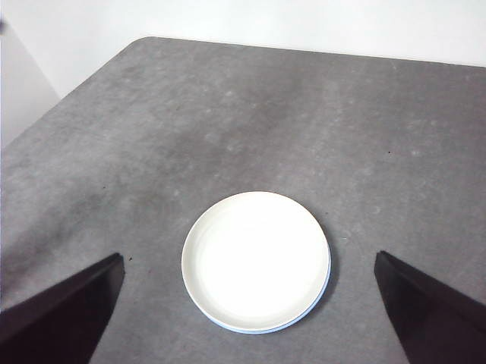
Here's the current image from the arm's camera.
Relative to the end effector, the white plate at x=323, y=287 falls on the right.
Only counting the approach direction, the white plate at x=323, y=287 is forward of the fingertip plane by 25 centimetres.
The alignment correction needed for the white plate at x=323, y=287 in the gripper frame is 9 centimetres to the right and 21 centimetres down.
